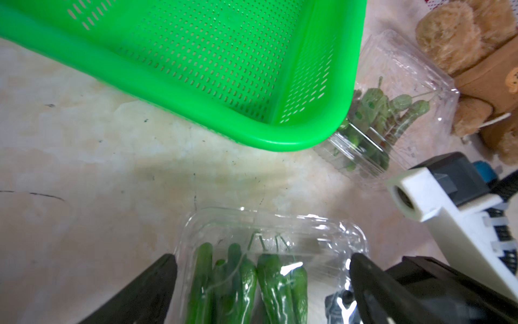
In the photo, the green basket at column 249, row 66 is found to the left of the gripper.
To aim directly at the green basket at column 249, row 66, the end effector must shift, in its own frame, up.
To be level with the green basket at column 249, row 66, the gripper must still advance 19.4 centimetres.
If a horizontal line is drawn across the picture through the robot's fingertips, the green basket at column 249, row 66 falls above it.
